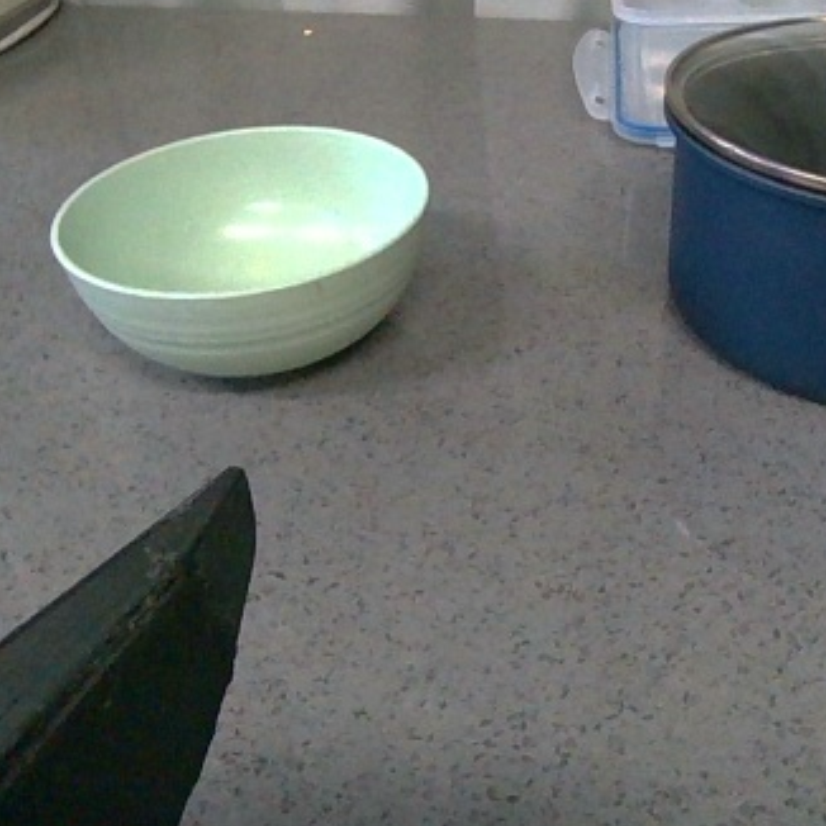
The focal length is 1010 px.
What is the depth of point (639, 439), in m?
0.34
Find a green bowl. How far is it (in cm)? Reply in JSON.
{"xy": [247, 252], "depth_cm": 42.2}
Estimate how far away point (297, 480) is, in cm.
32.3
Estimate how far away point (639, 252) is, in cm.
45.0
